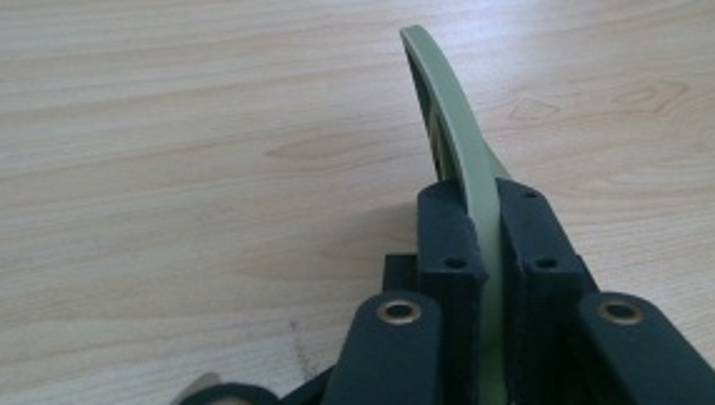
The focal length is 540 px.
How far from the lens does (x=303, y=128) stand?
0.847ft

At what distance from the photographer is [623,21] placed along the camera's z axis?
0.345 m

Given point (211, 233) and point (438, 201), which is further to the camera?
point (211, 233)

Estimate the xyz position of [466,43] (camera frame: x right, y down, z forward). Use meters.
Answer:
(0.064, -0.093, 0.310)

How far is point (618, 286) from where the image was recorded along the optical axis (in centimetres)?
22.3

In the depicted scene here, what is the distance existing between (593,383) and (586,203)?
20.2 cm

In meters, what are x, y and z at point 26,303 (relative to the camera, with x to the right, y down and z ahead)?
(-0.112, 0.034, 0.199)

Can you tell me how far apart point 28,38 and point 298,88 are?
0.419ft

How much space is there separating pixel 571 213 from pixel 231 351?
0.158 meters

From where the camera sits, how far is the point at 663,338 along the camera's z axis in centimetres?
6.3

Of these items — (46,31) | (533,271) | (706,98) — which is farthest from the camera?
(706,98)

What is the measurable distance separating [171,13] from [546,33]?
0.217m

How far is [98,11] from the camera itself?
0.290m

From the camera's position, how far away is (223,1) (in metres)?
0.307

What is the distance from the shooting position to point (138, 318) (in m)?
0.199

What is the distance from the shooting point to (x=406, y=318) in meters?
0.072

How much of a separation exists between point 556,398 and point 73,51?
0.892 ft

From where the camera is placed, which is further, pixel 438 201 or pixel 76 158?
pixel 76 158

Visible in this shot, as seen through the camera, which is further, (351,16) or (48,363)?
(351,16)

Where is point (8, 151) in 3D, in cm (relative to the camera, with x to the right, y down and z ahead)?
(-13.9, -2.1, 23.5)

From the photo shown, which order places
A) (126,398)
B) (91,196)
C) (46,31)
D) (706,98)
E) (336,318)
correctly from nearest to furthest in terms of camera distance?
(126,398) → (336,318) → (91,196) → (46,31) → (706,98)

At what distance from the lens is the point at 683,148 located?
278mm

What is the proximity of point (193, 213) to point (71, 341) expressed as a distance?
0.061 metres
